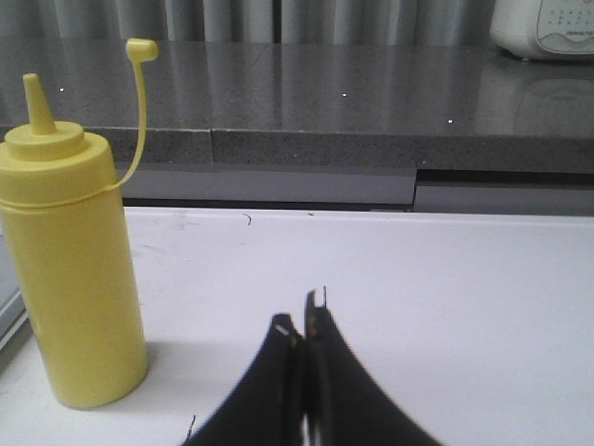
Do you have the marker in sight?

No

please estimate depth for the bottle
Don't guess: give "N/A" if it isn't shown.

26.3 cm

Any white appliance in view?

Yes

